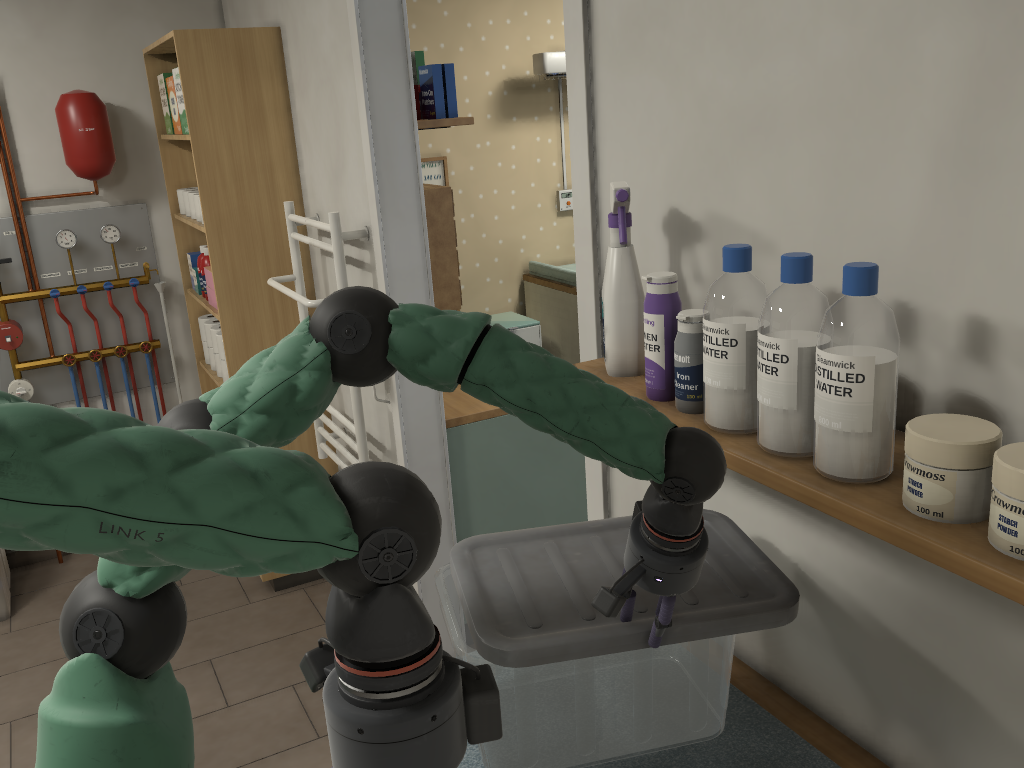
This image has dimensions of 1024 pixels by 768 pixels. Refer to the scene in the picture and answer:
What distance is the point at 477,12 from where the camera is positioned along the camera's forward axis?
426.0 centimetres

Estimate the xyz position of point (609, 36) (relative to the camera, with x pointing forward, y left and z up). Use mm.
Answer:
(1456, -152, 542)

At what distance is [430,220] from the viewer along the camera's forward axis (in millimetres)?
2733

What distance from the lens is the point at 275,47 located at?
10.102ft

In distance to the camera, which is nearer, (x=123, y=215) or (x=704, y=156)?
(x=704, y=156)

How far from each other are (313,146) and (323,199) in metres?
0.171

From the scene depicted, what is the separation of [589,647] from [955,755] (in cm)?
47.2

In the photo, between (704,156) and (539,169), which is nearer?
(704,156)

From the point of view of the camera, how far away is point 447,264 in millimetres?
2790

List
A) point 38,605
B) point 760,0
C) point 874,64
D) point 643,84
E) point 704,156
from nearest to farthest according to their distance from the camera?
1. point 874,64
2. point 760,0
3. point 704,156
4. point 643,84
5. point 38,605

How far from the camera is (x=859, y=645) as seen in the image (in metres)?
1.224

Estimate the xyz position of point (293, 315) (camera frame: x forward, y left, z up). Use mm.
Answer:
(3313, 775, 243)

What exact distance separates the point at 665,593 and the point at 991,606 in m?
0.373

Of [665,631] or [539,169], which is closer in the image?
[665,631]

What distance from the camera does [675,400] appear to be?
1215 millimetres

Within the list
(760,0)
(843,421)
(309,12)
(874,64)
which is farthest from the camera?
(309,12)

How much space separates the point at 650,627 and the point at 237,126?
254.4cm

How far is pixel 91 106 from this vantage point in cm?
346.5

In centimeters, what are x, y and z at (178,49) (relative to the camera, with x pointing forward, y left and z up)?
(294.7, 105.2, 105.6)

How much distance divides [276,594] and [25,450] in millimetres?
3242

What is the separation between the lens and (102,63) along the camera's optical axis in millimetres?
3615

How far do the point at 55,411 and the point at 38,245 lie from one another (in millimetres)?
3626

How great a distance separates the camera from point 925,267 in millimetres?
1019
